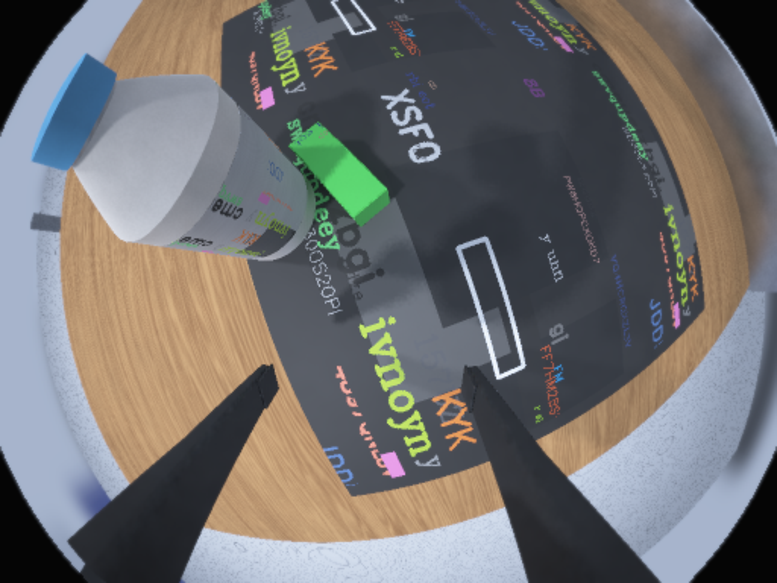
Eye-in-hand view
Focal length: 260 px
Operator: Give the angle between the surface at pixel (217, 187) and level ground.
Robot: 89°
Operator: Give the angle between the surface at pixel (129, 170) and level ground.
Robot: 56°
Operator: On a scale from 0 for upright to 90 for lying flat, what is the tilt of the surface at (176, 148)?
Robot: 34°
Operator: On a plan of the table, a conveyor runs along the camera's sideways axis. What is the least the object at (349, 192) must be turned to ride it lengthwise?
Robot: 49°
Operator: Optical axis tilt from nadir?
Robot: 3°
